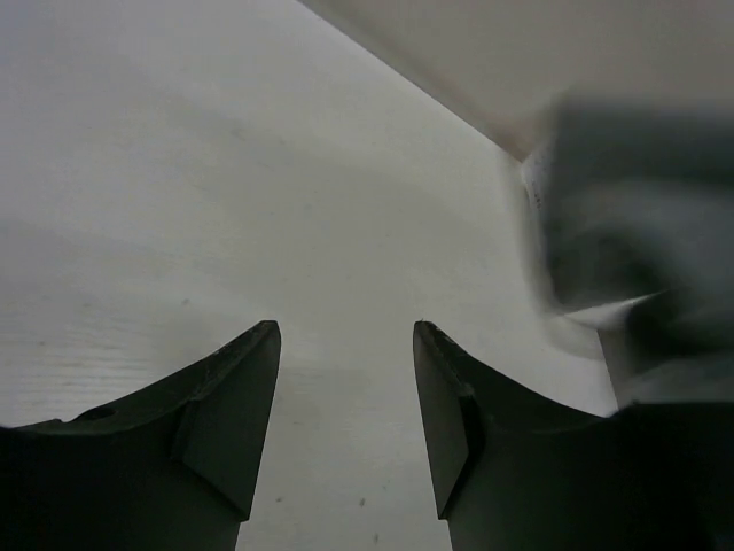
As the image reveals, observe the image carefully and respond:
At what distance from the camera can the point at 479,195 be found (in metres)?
0.615

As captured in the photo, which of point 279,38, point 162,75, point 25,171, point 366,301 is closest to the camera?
point 25,171

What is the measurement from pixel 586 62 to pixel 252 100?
0.486 meters

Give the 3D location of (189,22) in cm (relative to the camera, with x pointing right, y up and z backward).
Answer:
(-13.7, 21.1, -36.0)

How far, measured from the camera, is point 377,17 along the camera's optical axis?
528mm

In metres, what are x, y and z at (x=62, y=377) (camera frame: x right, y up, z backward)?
(-0.150, -0.048, -0.224)

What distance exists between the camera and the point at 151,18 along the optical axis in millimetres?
335

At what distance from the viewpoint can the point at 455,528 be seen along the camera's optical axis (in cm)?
9.1

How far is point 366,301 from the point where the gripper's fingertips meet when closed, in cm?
24.3

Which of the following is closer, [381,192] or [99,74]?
[99,74]

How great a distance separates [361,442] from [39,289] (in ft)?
0.761

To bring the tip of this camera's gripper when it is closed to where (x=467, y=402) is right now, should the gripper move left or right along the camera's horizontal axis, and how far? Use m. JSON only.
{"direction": "right", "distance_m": 0.024}

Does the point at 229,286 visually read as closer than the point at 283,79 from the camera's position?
Yes

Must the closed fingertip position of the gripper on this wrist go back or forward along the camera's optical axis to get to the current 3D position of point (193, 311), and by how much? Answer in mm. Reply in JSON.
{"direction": "forward", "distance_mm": 133}

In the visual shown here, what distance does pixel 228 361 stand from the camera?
106 mm

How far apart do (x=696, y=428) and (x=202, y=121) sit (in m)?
0.361

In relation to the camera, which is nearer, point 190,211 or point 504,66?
point 190,211

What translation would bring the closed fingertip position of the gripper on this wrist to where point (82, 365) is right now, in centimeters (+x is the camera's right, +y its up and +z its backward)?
(-14.0, -2.7, -8.2)

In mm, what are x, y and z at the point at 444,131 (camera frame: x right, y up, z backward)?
(117, 205, -608)

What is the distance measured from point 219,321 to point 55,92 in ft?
0.560

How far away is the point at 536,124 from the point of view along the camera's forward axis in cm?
71.7

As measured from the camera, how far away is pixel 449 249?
0.513 m

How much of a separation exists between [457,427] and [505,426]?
0.027 m

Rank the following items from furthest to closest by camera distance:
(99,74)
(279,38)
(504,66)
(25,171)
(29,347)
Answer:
(504,66)
(279,38)
(99,74)
(25,171)
(29,347)

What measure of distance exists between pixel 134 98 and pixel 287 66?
0.170 metres

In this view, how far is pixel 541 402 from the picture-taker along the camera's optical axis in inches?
3.15

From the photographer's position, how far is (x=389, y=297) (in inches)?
16.33
